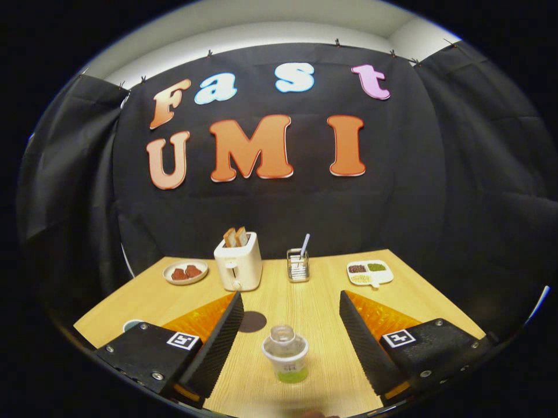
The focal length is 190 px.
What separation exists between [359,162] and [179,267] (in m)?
0.912

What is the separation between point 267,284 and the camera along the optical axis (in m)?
0.588

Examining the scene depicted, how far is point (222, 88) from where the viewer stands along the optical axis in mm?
728

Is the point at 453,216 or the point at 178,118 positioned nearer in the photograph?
the point at 453,216

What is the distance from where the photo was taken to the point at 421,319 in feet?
0.986

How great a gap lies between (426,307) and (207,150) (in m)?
1.058

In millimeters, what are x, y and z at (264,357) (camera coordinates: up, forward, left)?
(-346, 270, 39)

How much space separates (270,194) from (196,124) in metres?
0.539

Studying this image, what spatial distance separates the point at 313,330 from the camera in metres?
0.359

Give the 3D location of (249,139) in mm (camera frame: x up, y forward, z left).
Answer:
(340, 752, 130)

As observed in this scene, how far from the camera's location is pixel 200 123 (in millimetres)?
767

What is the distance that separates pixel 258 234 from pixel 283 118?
58.5 cm

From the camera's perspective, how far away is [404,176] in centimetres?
71.5

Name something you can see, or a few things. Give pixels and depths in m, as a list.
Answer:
- bottle (285,352): 0.175 m

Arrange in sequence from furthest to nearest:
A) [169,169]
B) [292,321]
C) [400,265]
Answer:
[169,169]
[400,265]
[292,321]

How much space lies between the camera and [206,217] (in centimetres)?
84.8

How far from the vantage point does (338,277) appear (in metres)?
0.604

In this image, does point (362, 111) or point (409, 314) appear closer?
point (409, 314)
